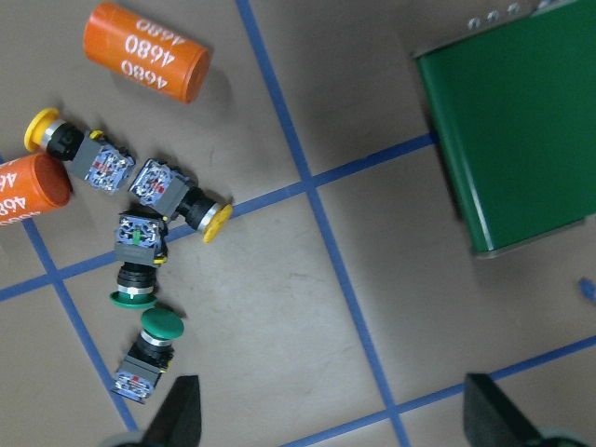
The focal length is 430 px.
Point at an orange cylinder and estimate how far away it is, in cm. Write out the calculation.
Position in the image: (125, 42)
Edge pixels: (132, 79), (157, 24)
Apparent size = √((157 − 132)² + (79 − 24)²) = 60 px
Real size ≈ 4.4 cm
Depth = focal length × real size / apparent size = 430 × 4.4 / 60 = 31.5 cm
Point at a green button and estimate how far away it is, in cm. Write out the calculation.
Position in the image: (162, 323)
Edge pixels: (142, 324), (182, 324)
Apparent size = 182 − 142 = 40 px
Real size ≈ 3.5 cm
Depth = focal length × real size / apparent size = 430 × 3.5 / 40 = 37.6 cm
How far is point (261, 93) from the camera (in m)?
0.359
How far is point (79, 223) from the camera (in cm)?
37.4
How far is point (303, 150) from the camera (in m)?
0.369
